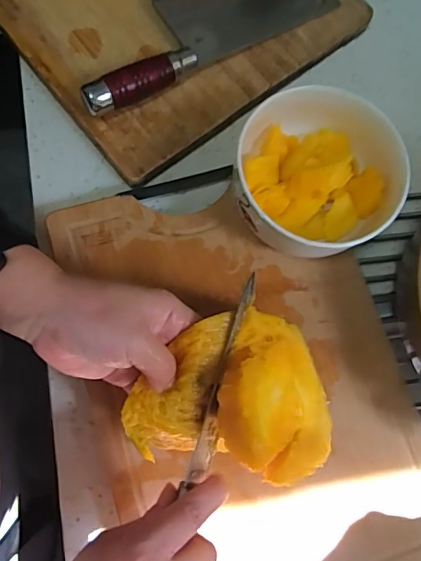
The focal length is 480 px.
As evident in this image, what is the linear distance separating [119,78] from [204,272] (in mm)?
178

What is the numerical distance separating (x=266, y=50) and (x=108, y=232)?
232 mm

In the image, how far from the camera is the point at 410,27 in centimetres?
49.3

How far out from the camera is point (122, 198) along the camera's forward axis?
391mm

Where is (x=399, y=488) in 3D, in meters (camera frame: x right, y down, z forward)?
(0.140, 0.154, 0.371)

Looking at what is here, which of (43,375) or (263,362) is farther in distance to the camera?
(43,375)

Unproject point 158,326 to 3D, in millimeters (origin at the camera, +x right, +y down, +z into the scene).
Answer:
(-31, 27, 282)

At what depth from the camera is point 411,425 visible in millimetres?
381

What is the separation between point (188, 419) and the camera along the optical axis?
0.924 feet

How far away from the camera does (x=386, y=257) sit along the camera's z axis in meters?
0.431

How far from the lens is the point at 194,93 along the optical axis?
0.425m

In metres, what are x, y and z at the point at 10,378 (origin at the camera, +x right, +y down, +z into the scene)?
(-0.290, 0.140, 0.679)

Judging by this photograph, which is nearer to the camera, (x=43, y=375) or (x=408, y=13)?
(x=408, y=13)

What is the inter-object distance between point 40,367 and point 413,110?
22.81 inches

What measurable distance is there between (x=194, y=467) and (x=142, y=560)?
58mm

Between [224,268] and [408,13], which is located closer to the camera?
[224,268]

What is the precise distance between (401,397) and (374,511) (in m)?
0.085

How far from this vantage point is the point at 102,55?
16.76 inches

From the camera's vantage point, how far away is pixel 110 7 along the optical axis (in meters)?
0.436

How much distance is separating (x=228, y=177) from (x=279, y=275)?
0.099m

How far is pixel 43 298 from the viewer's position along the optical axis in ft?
0.825

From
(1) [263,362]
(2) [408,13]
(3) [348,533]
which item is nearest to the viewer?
(1) [263,362]

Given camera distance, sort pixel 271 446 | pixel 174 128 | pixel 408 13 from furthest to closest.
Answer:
pixel 408 13 > pixel 174 128 > pixel 271 446
